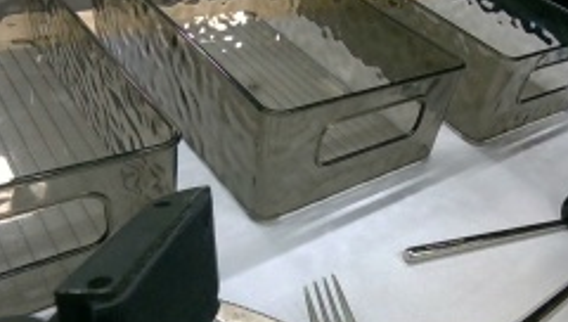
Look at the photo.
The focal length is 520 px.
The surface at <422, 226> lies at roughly 0.310 metres from the camera.
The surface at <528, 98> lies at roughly 0.390 metres from the camera.
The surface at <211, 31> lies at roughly 0.476 metres from the camera.
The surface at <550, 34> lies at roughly 0.460 metres from the camera.
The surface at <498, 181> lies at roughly 0.355 metres from the camera.
